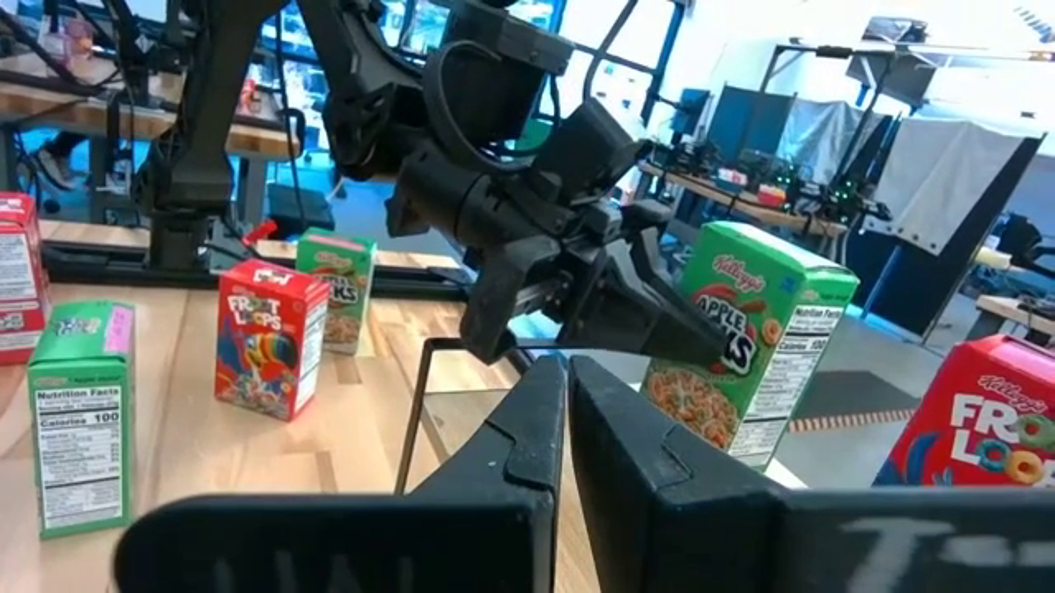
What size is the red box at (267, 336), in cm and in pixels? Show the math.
Actual span ≈ 12.7 cm
Edges: (258, 411), (277, 267)
Apparent span = √((277 − 258)² + (411 − 267)²) = 145 px
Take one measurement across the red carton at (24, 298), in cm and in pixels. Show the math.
Actual span ≈ 13.7 cm
Edges: (24, 195), (24, 363)
Apparent span = 363 − 195 = 168 px
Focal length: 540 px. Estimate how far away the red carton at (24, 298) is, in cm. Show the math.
Distance from the camera = focal length × actual span / apparent span = 540 × 13.7 / 168 = 44.0 cm
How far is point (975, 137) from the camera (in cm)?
364.6
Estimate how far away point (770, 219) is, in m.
3.391
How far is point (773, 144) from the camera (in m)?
3.905
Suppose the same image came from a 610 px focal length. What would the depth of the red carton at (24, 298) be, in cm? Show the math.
Distance from the camera = focal length × actual span / apparent span = 610 × 13.7 / 168 = 49.7 cm
